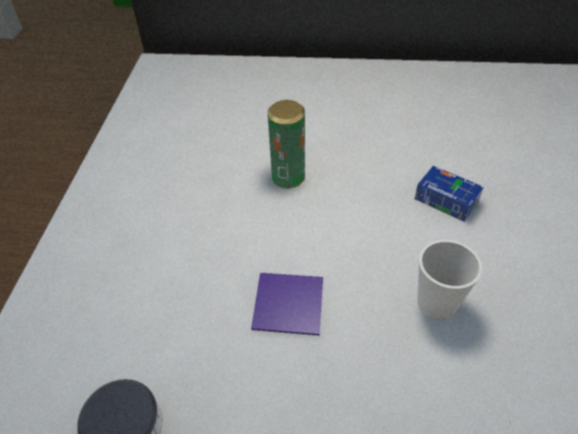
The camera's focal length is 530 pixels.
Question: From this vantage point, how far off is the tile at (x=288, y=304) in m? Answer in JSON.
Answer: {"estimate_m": 0.677}

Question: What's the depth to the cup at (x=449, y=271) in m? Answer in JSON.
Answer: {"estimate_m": 0.665}

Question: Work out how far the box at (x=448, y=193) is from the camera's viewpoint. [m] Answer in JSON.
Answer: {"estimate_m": 0.761}

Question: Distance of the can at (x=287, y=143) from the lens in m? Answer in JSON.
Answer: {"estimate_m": 0.749}

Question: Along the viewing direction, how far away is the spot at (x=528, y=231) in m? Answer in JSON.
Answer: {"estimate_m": 0.753}

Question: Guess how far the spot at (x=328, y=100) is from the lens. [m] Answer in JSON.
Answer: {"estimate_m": 0.971}

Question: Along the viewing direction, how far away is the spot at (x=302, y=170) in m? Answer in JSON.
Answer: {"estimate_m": 0.805}

